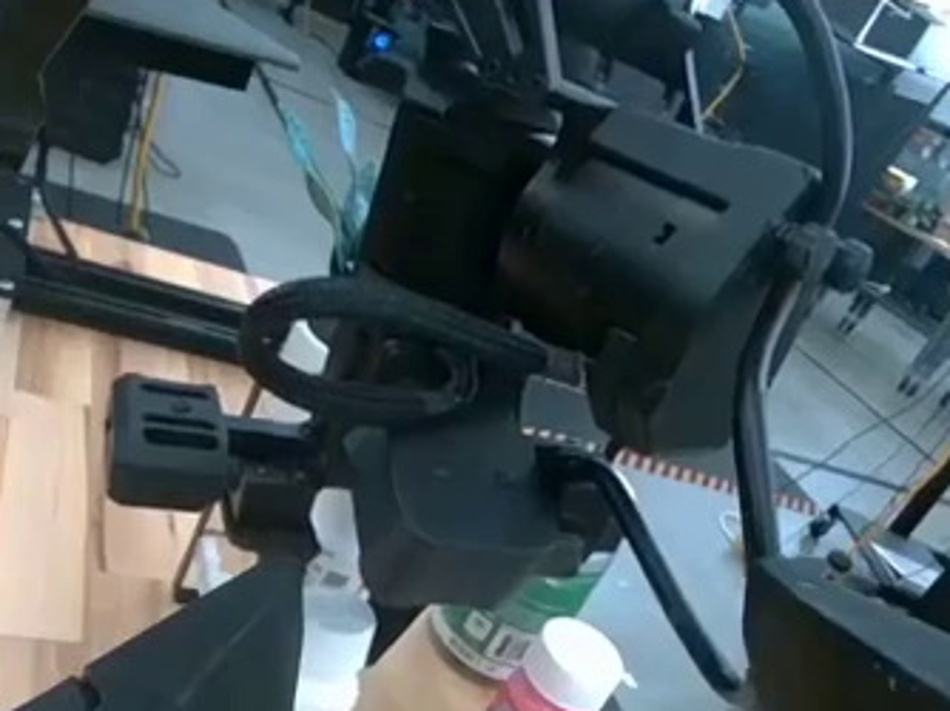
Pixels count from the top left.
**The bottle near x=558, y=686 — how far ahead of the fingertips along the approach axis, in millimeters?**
213 mm in the pointing direction.

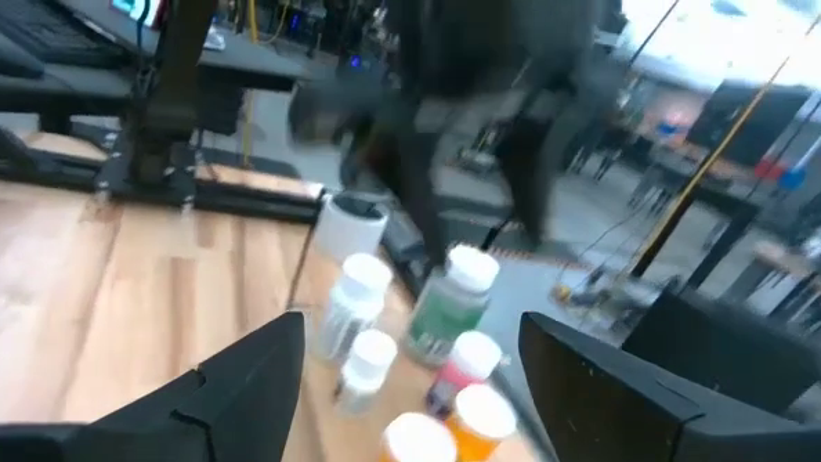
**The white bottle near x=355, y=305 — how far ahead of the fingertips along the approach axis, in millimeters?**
251 mm in the pointing direction.

